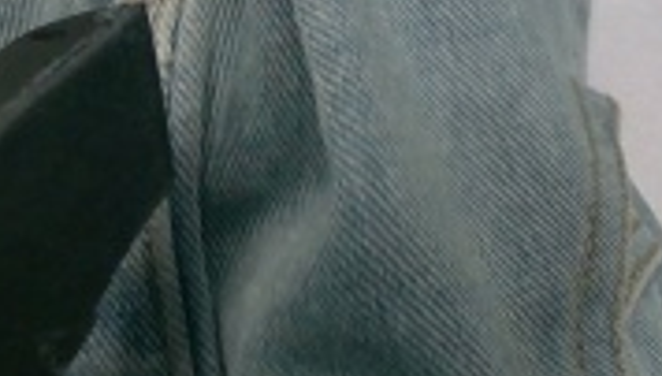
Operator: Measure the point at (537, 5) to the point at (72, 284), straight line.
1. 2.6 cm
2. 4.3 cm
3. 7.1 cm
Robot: 3
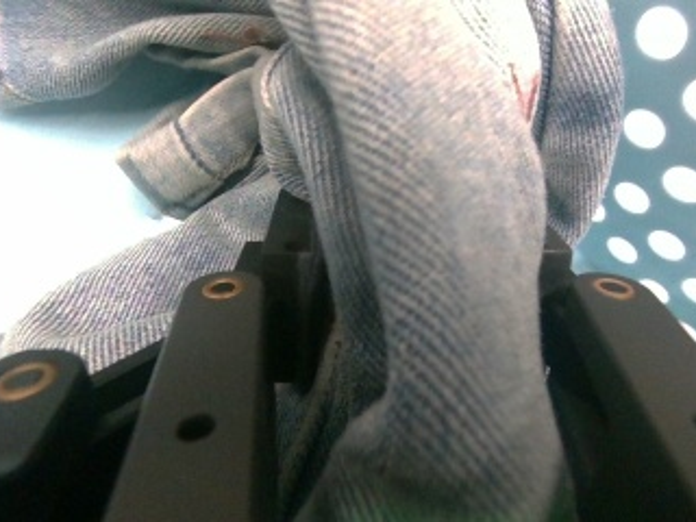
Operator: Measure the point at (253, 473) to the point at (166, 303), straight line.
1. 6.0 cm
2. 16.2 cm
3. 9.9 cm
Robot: 1
